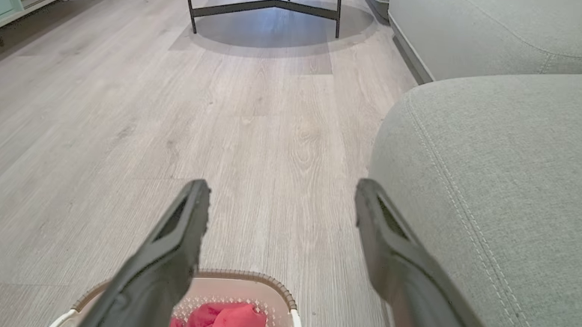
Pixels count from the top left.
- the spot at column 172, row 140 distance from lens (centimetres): 106.7
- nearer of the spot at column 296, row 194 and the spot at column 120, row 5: spot at column 296, row 194
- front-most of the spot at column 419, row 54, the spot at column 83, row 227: spot at column 83, row 227
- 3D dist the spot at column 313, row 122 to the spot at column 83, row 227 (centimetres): 65.7
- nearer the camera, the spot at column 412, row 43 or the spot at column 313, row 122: spot at column 313, row 122
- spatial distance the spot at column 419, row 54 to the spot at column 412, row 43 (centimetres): 10.7
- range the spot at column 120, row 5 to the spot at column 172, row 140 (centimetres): 185.1
